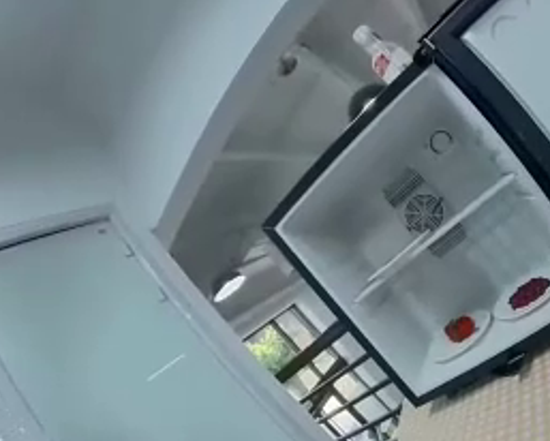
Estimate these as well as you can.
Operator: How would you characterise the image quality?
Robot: Slightly soft, with muted colours
Operator: Is the separation between the fridge seen at (467, 255) and the camera under 1m? Answer yes or no.
Robot: yes
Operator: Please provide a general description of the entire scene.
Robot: The view is strongly tilted and shows an open, dark-edged refrigeration compartment with a white interior, a shelf and a round vent. Two white plates holding red and dark reddish items rest on its floor, and a bottle stands on top of the unit. To the left are pale walls and a light-coloured panel, with a lit lamp and a window in the background.
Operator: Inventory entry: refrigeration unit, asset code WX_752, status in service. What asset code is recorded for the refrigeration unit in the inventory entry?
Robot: The recorded asset code is WX_752.
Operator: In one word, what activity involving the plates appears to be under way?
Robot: Refrigerating
